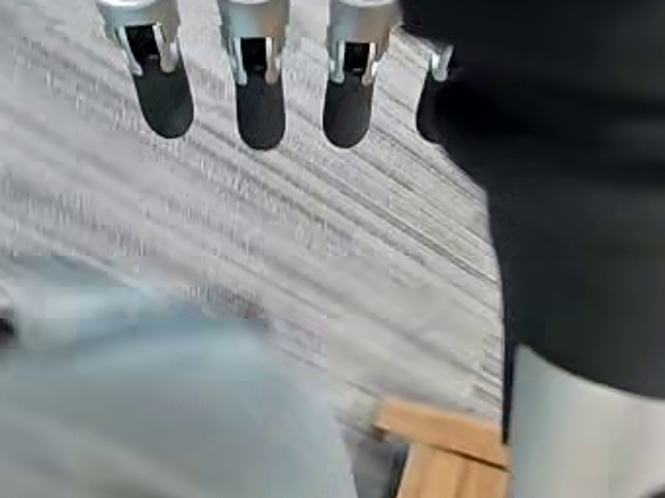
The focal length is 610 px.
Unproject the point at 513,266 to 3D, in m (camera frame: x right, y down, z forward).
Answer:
(0.020, 0.002, 0.066)

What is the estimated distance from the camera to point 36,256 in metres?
0.550

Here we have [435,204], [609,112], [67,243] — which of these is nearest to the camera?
[609,112]

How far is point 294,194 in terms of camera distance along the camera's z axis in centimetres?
67.5

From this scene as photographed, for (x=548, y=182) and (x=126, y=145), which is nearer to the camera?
(x=548, y=182)

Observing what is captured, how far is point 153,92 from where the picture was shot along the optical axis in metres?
0.174

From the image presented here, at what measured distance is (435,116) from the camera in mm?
68

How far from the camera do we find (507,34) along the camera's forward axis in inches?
2.05

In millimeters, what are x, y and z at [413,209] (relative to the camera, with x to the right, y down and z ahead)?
(100, -47, 750)

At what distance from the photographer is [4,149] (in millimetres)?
545

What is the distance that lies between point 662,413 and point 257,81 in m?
0.155

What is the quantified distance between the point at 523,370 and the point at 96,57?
605 millimetres

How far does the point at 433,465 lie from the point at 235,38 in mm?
523

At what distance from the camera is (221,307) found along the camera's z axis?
627mm

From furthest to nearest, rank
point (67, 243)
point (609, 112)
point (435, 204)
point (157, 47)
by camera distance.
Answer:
1. point (435, 204)
2. point (67, 243)
3. point (157, 47)
4. point (609, 112)

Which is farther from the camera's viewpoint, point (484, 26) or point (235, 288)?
point (235, 288)

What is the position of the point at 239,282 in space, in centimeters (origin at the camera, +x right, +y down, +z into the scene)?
(-9.7, 3.6, 63.9)

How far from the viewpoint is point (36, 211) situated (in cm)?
55.3

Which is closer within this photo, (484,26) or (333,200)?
(484,26)

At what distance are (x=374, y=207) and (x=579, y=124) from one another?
673 millimetres

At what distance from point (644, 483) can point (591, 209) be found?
0.028m

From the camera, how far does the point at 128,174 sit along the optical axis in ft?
1.941

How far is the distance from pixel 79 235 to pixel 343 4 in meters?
0.482
